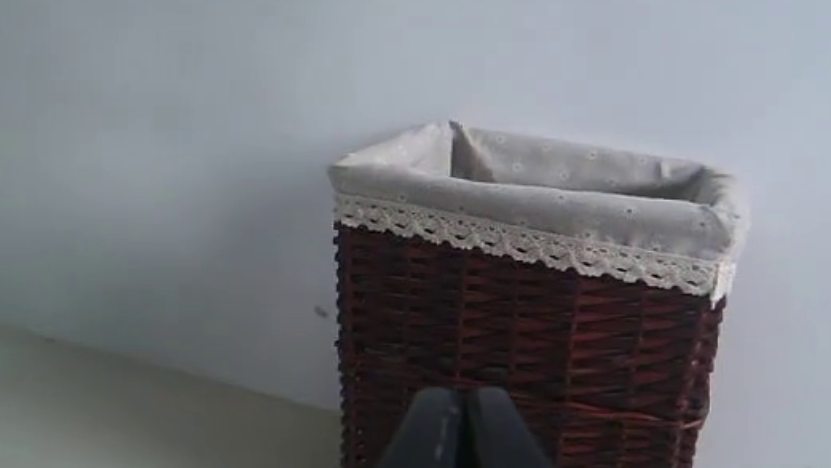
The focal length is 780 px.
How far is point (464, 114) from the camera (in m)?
0.809
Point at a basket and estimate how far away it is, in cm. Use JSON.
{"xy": [464, 294], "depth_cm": 59.1}
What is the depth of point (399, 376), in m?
0.628
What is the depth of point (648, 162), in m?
0.754
